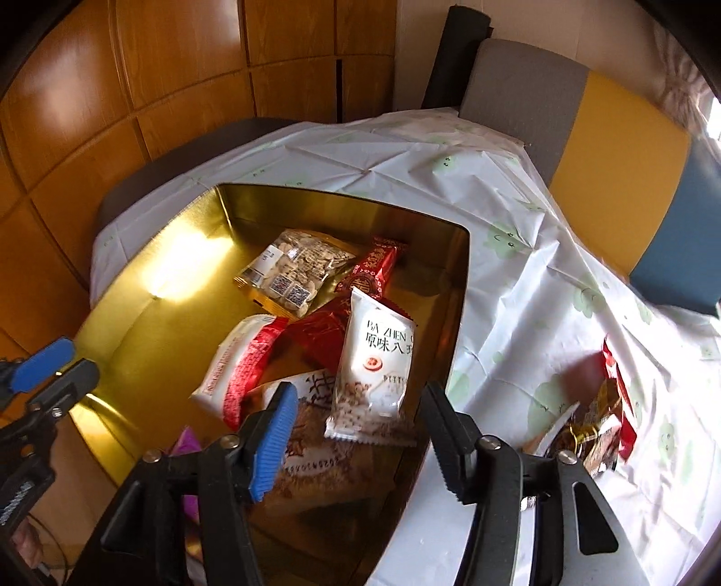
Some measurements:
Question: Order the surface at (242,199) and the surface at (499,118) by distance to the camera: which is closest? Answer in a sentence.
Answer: Between the surface at (242,199) and the surface at (499,118), the one that comes first in depth is the surface at (242,199).

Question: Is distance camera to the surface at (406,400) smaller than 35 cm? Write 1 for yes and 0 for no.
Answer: 1

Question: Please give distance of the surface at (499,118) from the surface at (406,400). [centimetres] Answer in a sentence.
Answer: The segment joining the surface at (499,118) and the surface at (406,400) has a length of 91 cm.

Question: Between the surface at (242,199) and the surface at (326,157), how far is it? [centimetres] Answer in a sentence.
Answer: Measured in 3D, the distance from the surface at (326,157) to the surface at (242,199) is 19 cm.

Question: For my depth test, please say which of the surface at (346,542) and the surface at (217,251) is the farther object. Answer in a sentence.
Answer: Comparing how far the surface at (346,542) and the surface at (217,251) are from the camera, the farther is the surface at (217,251).

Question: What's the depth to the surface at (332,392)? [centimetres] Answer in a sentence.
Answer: Seen from the camera, the surface at (332,392) lies at a depth of 15 cm.

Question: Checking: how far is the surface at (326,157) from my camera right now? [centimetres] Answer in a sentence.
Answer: In this image, the depth of the surface at (326,157) is roughly 39 cm.

